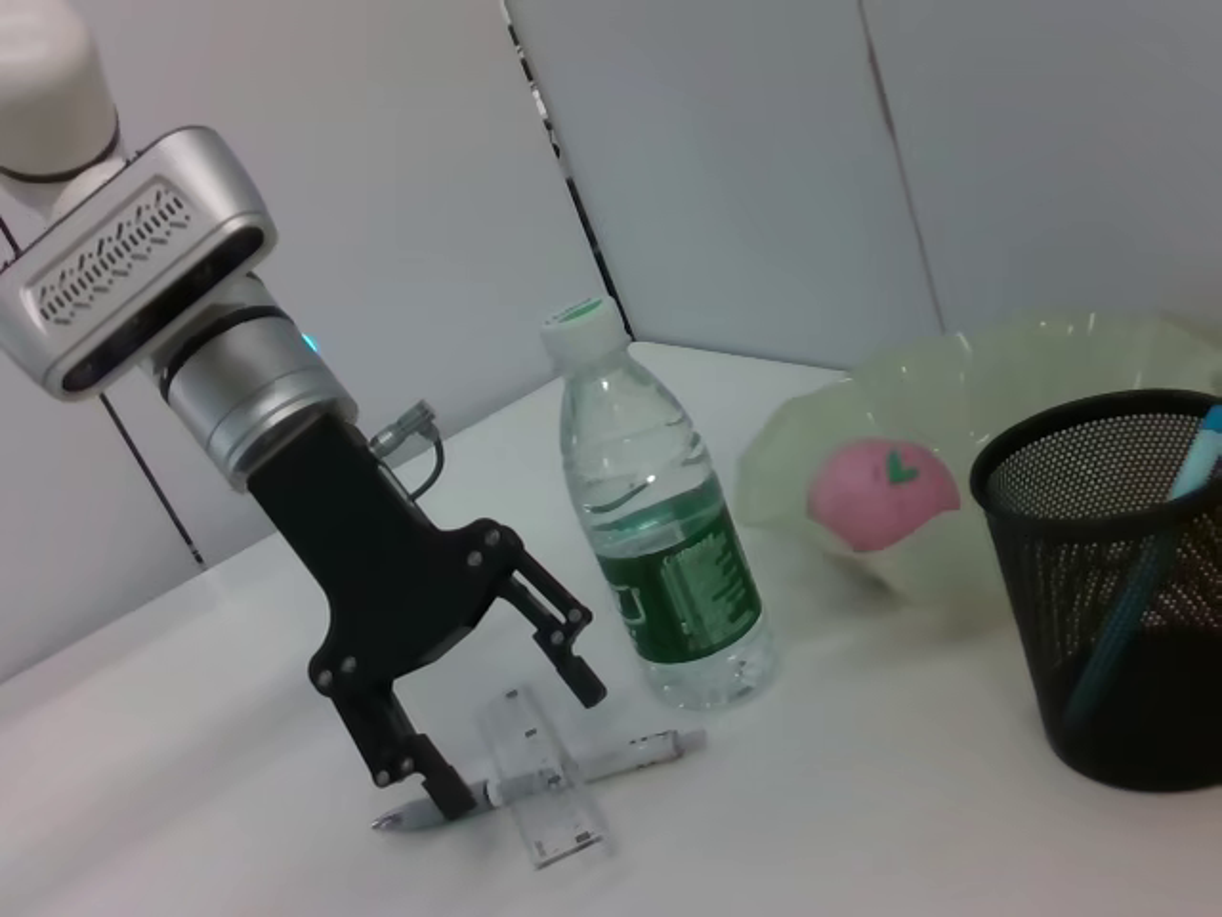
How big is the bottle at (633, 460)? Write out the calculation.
Physical span ~ 17.9 cm
Edge pixels: (574, 305), (726, 701)
Apparent span = sqrt((726 - 574)**2 + (701 - 305)**2) = 424 px
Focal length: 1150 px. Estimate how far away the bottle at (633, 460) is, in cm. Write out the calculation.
Distance from the camera = focal length * physical span / apparent span = 1150 * 17.9 / 424 = 48.5 cm
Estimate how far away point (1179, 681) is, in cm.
35.4
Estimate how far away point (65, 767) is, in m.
0.667
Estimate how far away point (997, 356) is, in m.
0.606
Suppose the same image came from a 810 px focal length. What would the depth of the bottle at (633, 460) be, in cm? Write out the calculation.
Distance from the camera = focal length * physical span / apparent span = 810 * 17.9 / 424 = 34.2 cm
